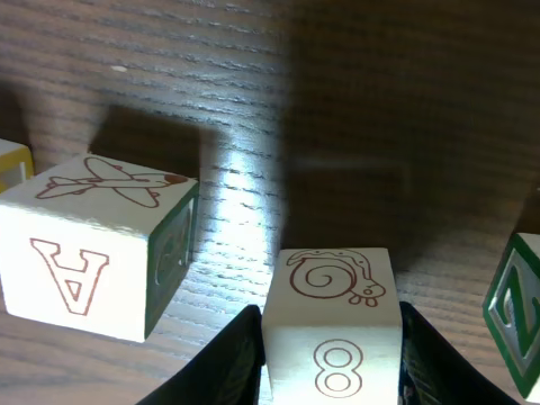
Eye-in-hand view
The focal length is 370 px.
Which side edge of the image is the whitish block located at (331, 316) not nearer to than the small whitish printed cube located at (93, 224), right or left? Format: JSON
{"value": "left"}
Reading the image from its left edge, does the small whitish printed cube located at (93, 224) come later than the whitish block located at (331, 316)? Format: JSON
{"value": "no"}
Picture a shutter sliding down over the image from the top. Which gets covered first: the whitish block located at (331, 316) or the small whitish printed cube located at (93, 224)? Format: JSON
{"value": "the small whitish printed cube"}
